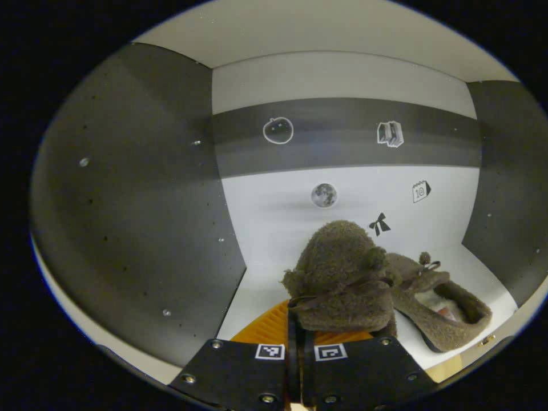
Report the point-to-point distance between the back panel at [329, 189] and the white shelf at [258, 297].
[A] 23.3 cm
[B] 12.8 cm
A
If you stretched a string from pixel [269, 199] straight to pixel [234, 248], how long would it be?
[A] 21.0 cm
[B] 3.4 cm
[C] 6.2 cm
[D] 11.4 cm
D
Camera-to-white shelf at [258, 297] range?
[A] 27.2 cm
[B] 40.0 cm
A
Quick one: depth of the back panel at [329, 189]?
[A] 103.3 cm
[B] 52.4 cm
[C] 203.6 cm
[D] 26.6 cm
D
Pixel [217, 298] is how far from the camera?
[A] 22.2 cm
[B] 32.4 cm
A
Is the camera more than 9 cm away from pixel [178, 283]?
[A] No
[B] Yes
B
